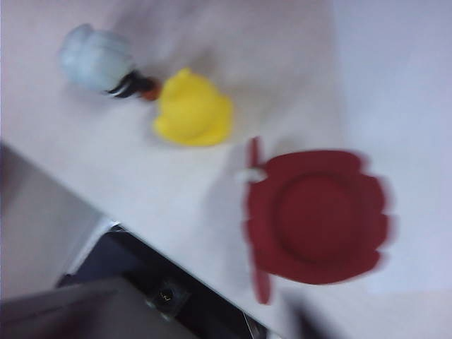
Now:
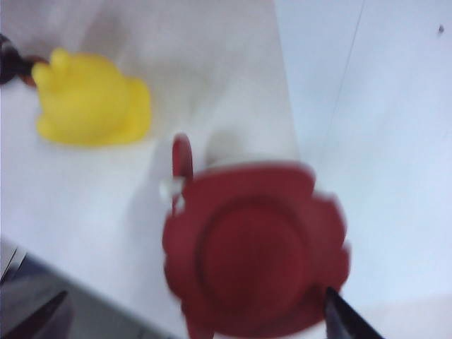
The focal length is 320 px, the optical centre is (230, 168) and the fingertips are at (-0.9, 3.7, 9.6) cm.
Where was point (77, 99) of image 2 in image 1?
[188, 104]
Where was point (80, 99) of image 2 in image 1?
[190, 105]
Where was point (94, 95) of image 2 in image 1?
[200, 103]
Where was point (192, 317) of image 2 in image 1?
[262, 262]
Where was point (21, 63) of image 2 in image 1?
[145, 80]
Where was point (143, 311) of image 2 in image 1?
[211, 279]
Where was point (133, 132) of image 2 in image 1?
[216, 136]
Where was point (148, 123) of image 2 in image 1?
[228, 130]
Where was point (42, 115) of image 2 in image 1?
[160, 117]
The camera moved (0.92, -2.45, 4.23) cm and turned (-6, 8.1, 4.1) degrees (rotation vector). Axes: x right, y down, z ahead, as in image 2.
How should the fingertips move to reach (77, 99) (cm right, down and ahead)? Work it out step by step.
In image 1: (188, 104)
Lens distortion: small
With the camera's turn undone = (188, 104) rotated by (6, -8.1, -4.1) degrees = (133, 71)
Parallax in x = 133 − 77 = 56 px
Pixels from centre = 133 − 230 = -97 px
Depth = (focal length × move right − pixels from centre × move ahead) / parallax = (320 × 0.92 − (-97) × 4.23) / 56 = (294.4 − (-410.31)) / 56 = 704.71 / 56 = 12.6 cm
Right of the camera = (x − centre x) × depth / focal length = (77 − 230) × 12.6 / 320 = -6.0 cm
Down from the camera = (y − centre y) × depth / focal length = (99 − 168) × 12.6 / 320 = -2.7 cm
Offset = (right, down, depth) − fingertips = (-6.0, -2.7, 12.6) − (-0.9, 3.7, 9.6) = (-5.1, -6.4, 3.0) cm
Between the fingers? no
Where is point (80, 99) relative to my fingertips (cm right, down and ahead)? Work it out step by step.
In image 1: (190, 105)
Lens distortion: small
With the camera's turn undone = (190, 105) rotated by (6, -8.1, -4.1) degrees = (135, 72)
Parallax in x = 135 − 80 = 55 px
Pixels from centre = 135 − 230 = -95 px
Depth = (focal length × move right − pixels from centre × move ahead) / parallax = (320 × 0.92 − (-95) × 4.23) / 55 = (294.4 − (-401.85)) / 55 = 696.25 / 55 = 12.7 cm
Right of the camera = (x − centre x) × depth / focal length = (80 − 230) × 12.7 / 320 = -6.0 cm
Down from the camera = (y − centre y) × depth / focal length = (99 − 168) × 12.7 / 320 = -2.7 cm
Offset = (right, down, depth) − fingertips = (-6.0, -2.7, 12.7) − (-0.9, 3.7, 9.6) = (-5.1, -6.4, 3.1) cm
Between the fingers? no
